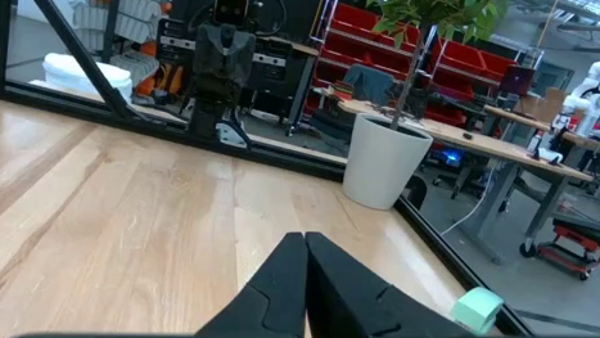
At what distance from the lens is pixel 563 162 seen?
3.044 meters

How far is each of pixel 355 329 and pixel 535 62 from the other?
18.160 ft

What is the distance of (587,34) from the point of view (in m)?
4.922

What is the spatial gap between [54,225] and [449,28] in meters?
0.601

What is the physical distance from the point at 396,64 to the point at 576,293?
2569 millimetres

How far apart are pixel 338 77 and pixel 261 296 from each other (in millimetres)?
4543

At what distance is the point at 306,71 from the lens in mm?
4426

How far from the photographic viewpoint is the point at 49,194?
0.427m

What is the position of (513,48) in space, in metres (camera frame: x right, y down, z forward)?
(2.381, -1.357, 4.908)

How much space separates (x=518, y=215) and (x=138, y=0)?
3671mm

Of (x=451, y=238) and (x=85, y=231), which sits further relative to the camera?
(x=451, y=238)

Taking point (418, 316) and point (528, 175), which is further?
point (528, 175)

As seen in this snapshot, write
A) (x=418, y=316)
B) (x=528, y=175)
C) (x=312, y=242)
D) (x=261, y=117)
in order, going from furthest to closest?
(x=261, y=117) > (x=528, y=175) > (x=312, y=242) > (x=418, y=316)

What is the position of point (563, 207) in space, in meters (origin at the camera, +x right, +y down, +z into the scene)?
(2.099, 0.311, 3.509)

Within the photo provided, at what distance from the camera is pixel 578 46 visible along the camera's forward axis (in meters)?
4.929

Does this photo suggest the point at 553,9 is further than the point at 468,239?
Yes

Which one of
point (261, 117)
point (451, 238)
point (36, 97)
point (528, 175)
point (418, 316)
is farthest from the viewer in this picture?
point (261, 117)

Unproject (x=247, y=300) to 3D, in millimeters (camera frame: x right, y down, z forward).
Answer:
(-9, 22, 68)

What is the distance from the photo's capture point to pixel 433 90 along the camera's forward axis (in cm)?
367.9

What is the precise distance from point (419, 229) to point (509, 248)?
10.158 feet

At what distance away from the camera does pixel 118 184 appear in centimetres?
50.1

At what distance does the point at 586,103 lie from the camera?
3.017 meters

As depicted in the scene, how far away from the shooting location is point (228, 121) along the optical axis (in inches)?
30.04
